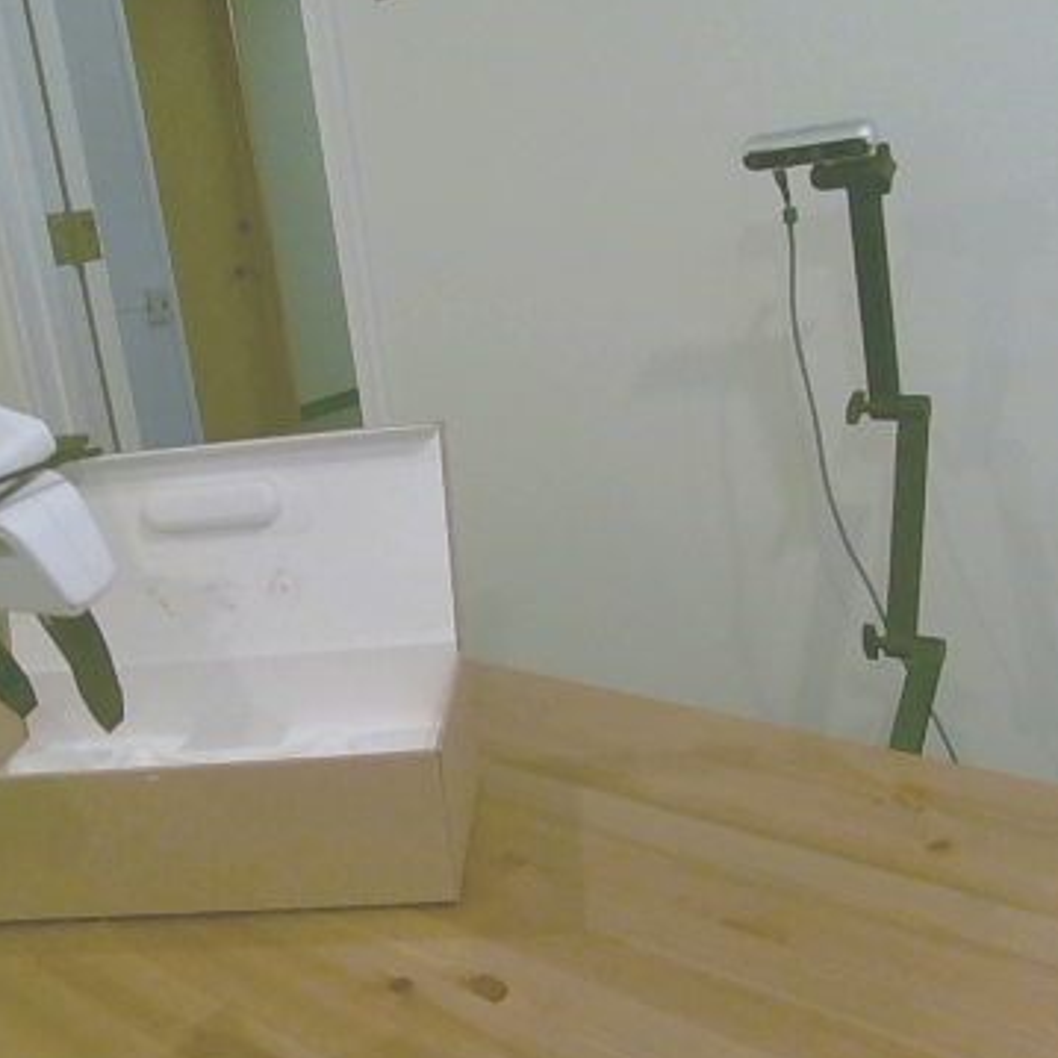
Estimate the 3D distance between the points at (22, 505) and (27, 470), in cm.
2.1
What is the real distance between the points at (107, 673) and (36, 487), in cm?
13.8
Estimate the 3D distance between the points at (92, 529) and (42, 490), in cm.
3.5
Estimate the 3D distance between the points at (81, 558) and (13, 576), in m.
0.046
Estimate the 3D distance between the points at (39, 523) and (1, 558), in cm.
4.5
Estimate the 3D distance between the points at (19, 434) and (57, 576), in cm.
7.9
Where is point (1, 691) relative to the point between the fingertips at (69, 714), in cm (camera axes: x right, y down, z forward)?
-4.6, -1.4, 0.6
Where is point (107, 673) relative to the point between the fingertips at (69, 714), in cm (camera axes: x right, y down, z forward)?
3.6, -3.3, -3.9
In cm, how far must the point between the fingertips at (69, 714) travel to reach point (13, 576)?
13.5
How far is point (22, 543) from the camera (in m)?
0.616
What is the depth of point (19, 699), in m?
0.761
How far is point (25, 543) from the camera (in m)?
0.616
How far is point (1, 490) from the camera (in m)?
0.616
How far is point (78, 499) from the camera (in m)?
0.640
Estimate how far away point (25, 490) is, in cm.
62.3
